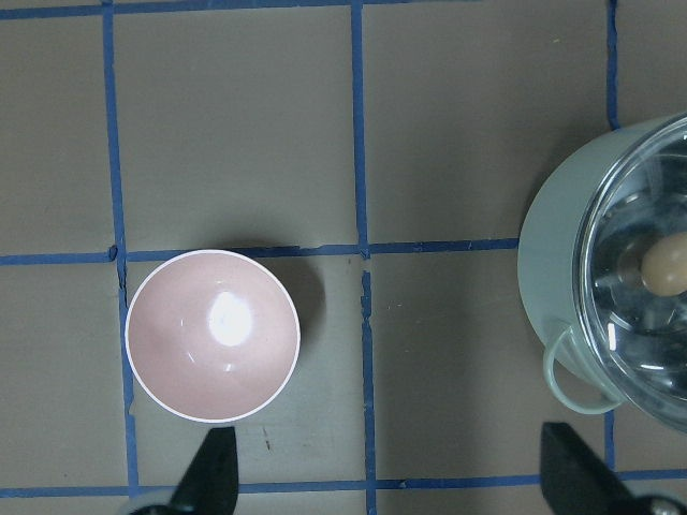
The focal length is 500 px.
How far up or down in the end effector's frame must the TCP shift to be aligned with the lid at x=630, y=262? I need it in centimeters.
up 2.8 centimeters
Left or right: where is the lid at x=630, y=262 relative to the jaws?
right
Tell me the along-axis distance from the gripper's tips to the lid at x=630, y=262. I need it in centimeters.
25.7 centimeters
